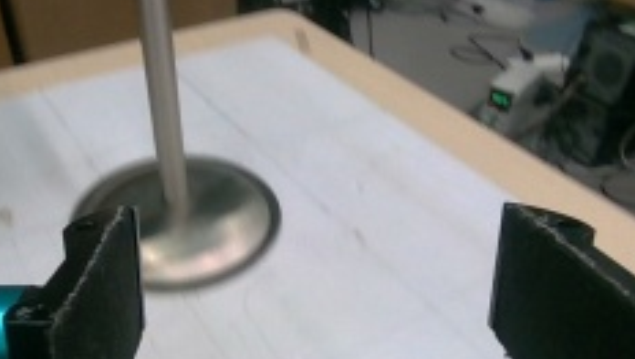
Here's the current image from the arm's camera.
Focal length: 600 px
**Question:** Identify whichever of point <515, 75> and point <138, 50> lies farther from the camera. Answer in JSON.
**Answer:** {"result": "point <515, 75>"}

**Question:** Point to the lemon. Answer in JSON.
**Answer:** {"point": null}

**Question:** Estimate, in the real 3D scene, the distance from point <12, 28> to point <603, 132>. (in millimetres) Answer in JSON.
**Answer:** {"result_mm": 1796}

